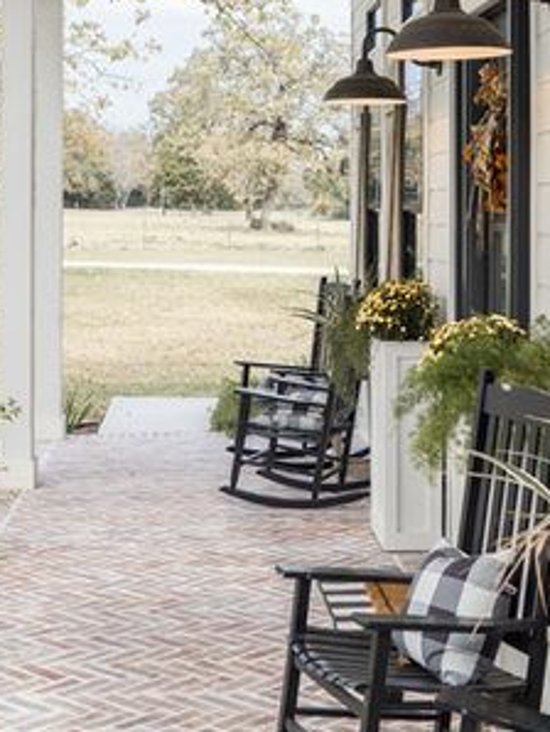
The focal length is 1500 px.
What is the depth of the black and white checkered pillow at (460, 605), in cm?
352.5
